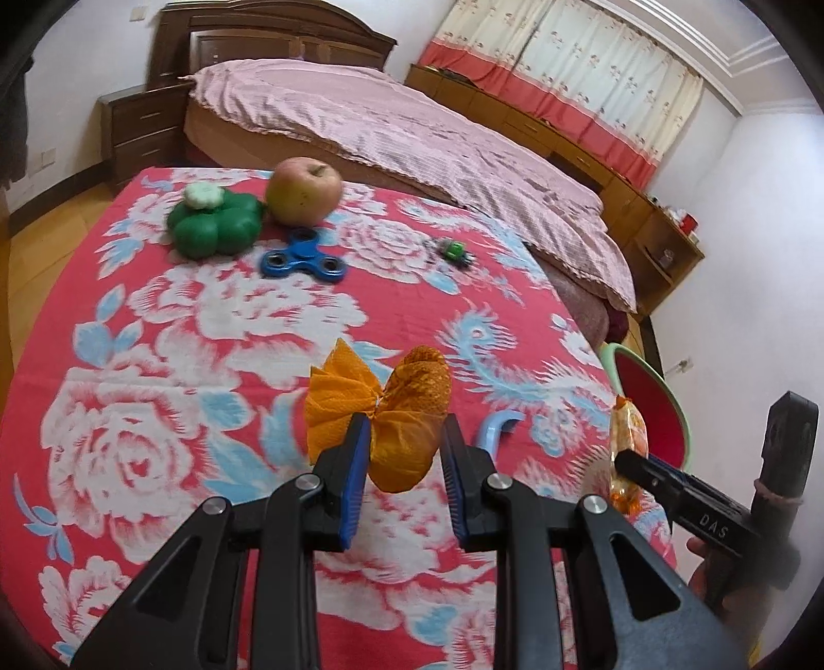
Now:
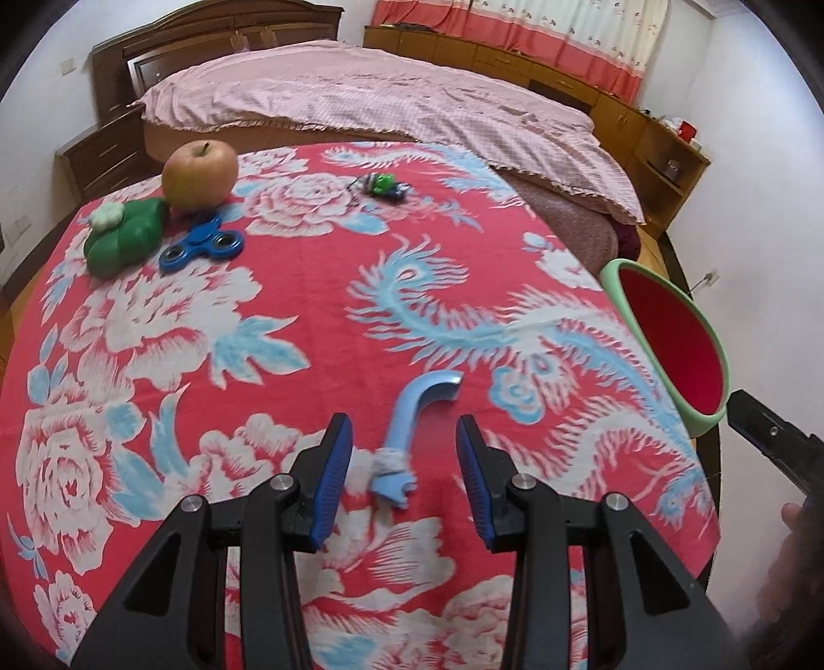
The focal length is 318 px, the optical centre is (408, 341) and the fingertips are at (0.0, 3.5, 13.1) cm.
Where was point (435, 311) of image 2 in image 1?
[497, 366]
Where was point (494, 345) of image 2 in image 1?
[534, 399]
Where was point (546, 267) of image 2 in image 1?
[566, 345]
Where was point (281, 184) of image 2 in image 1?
[367, 223]
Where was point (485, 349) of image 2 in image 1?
[528, 401]
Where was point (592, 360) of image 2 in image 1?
[594, 419]
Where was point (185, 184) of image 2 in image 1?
[299, 198]
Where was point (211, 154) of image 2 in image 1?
[326, 178]
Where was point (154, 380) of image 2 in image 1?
[265, 377]
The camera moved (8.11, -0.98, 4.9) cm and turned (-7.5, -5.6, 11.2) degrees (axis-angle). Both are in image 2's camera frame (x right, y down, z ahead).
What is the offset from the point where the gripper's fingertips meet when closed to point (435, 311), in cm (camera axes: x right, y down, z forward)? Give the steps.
In image 1: (497, 366)
Lens distortion: small
With the camera's turn undone = (497, 366) rotated by (7.5, 5.6, -11.2) degrees = (531, 303)
Parallax in x = 531 − 435 = 96 px
Pixels from centre = 531 − 408 = 123 px
Depth = (focal length × move right − pixels from centre × move ahead) / parallax = (318 × 8.11 − 123 × 4.9) / 96 = (2578.98 − 602.7) / 96 = 1976.28 / 96 = 20.6 cm
Right of the camera = (x − centre x) × depth / focal length = (435 − 408) × 20.6 / 318 = 1.7 cm
Down from the camera = (y − centre y) × depth / focal length = (311 − 341) × 20.6 / 318 = -1.9 cm
Offset = (right, down, depth) − fingertips = (1.7, -1.9, 20.6) − (0.0, 3.5, 13.1) = (1.7, -5.4, 7.5) cm
Would closing now pinch that exact spot? no
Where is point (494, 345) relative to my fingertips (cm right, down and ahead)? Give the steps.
In image 1: (534, 399)
Lens distortion: too large to triangulate
Depth by eye ≈ 19.1 cm
Right of the camera = (x − centre x) × depth / focal length = (494 − 408) × 19.1 / 318 = 5.2 cm
Down from the camera = (y − centre y) × depth / focal length = (345 − 341) × 19.1 / 318 = 0.2 cm
Offset = (right, down, depth) − fingertips = (5.2, 0.2, 19.1) − (0.0, 3.5, 13.1) = (5.2, -3.3, 6.0) cm
Would closing now pinch that exact spot? no
